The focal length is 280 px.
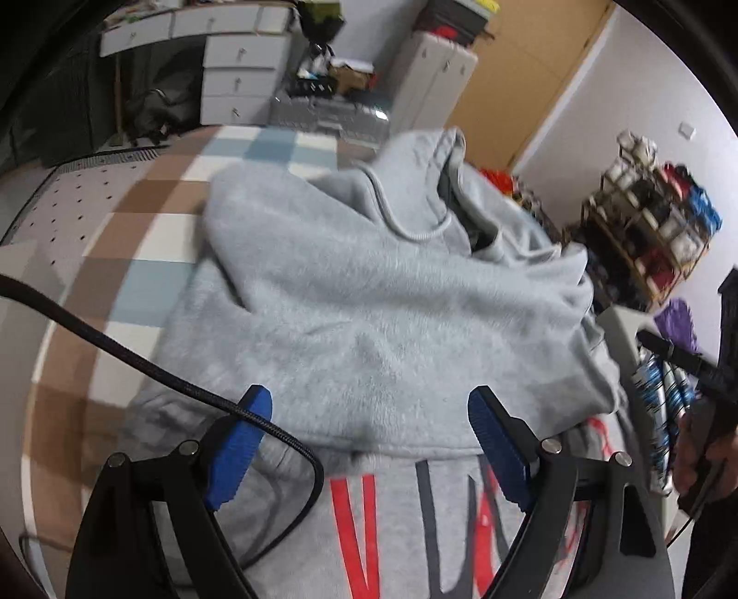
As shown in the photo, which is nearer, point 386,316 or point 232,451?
point 232,451

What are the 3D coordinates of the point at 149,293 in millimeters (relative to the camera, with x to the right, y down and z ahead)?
(-151, -14, 158)

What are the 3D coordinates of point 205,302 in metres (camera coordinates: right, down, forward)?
(-0.105, -0.007, 0.166)

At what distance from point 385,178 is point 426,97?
3.895ft

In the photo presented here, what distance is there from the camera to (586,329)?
0.921 ft

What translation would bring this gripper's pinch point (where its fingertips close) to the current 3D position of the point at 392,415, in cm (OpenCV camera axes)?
(1.5, 2.6, 3.3)

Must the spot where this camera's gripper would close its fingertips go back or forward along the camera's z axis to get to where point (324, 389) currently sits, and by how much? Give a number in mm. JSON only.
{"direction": "forward", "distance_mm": 33}

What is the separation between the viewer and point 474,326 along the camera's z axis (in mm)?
216

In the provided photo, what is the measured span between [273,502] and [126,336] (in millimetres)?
136

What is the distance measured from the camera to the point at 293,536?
0.381 ft

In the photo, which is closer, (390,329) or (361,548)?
(361,548)

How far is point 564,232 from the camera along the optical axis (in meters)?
1.360

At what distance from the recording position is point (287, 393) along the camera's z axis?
0.513 feet

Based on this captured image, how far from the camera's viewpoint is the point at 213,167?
0.247 m

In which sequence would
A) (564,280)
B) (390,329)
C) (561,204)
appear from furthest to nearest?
1. (561,204)
2. (564,280)
3. (390,329)

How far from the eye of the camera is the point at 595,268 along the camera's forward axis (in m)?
1.129

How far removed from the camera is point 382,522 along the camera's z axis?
0.441ft

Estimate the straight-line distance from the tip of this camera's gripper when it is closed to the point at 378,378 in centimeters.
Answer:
4.5

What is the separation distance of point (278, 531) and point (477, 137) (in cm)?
222.7

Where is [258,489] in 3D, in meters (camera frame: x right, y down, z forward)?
(-0.058, 0.094, 0.125)

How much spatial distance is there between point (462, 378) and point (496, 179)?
1705mm

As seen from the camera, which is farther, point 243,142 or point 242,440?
point 243,142

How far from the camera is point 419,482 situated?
155 millimetres

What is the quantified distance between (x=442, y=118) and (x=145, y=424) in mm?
1482

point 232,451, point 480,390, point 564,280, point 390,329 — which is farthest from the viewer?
point 564,280

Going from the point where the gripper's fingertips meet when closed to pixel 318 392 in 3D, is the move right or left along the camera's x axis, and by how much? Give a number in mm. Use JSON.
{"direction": "left", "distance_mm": 28}

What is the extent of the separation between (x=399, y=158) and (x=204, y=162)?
0.212 m
